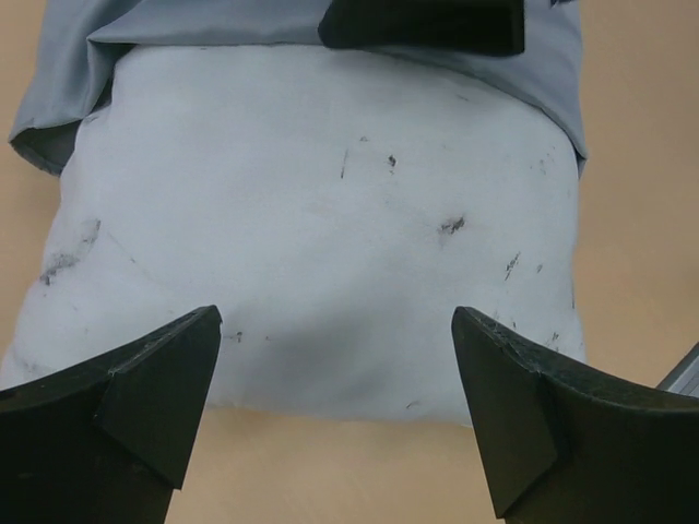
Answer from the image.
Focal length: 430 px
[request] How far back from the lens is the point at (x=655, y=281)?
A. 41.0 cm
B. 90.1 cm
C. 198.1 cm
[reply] A
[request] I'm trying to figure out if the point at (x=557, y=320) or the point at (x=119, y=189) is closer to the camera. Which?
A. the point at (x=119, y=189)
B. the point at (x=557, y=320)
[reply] A
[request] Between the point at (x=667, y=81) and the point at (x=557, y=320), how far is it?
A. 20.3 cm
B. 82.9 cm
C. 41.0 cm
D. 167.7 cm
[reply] C
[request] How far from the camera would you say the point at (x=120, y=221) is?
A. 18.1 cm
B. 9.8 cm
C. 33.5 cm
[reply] A
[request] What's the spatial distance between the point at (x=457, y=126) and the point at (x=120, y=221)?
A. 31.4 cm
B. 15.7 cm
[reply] B
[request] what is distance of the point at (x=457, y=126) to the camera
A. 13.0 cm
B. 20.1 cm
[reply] B
